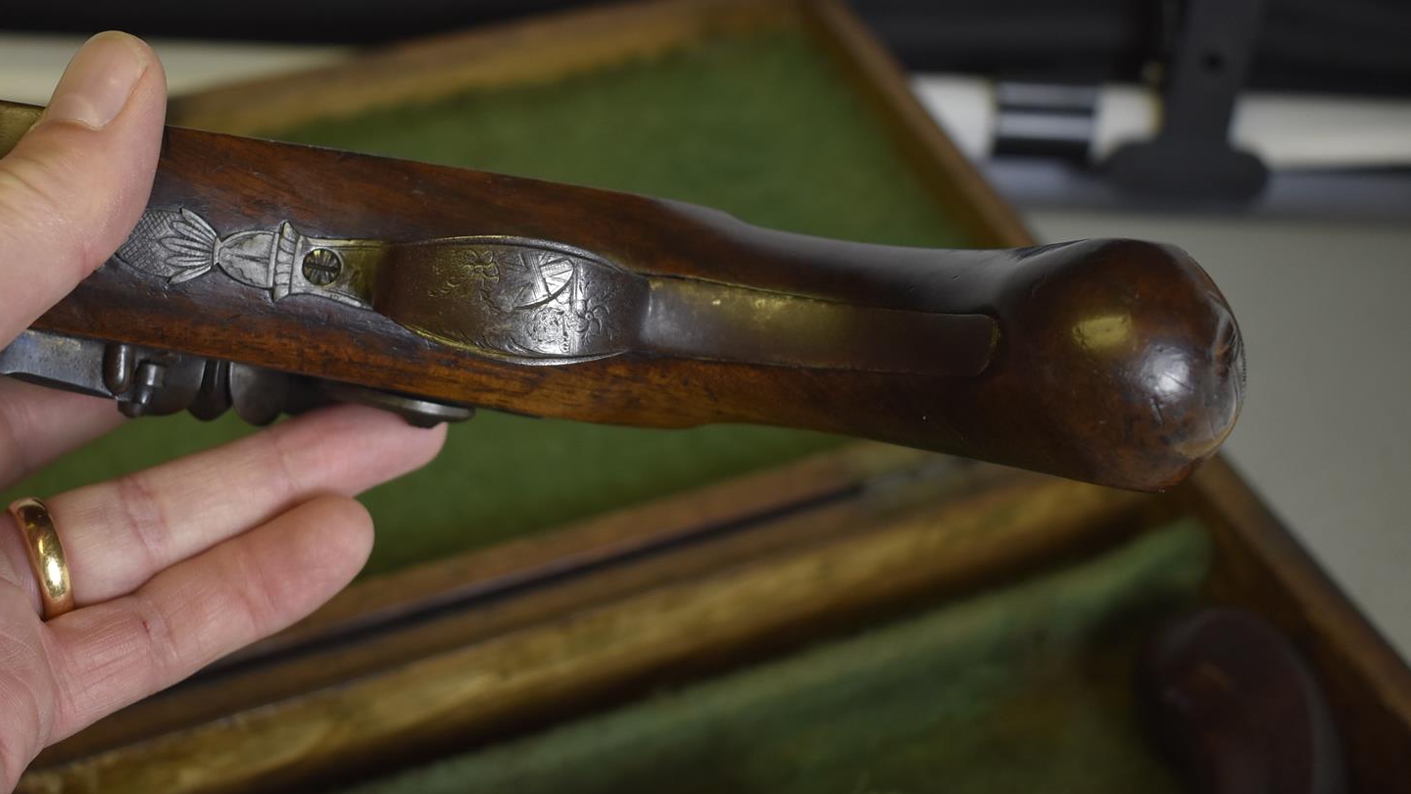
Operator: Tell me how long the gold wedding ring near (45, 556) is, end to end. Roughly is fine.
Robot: About 20 millimetres.
